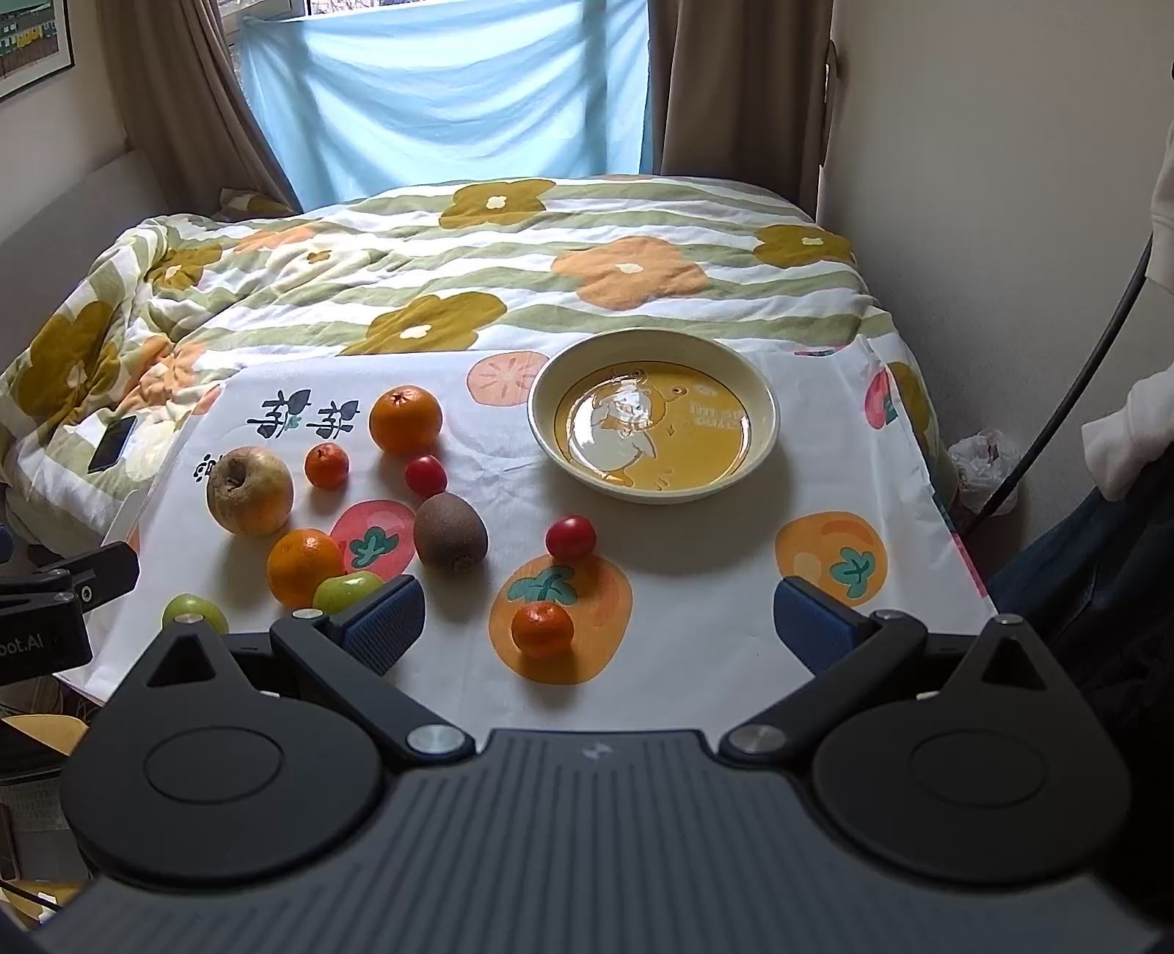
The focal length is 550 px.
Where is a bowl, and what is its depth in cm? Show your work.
Location: (650, 415)
Endpoints: (528, 409), (778, 423)
Span in pixels = sqrt((778 - 528)^2 + (423 - 409)^2) = 250 px
Real span ≈ 19.7 cm
Distance = focal length * real span / span in pixels = 550 * 19.7 / 250 = 43.3 cm
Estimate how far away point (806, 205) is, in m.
1.426
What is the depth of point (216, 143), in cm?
128.0
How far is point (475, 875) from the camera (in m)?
0.037
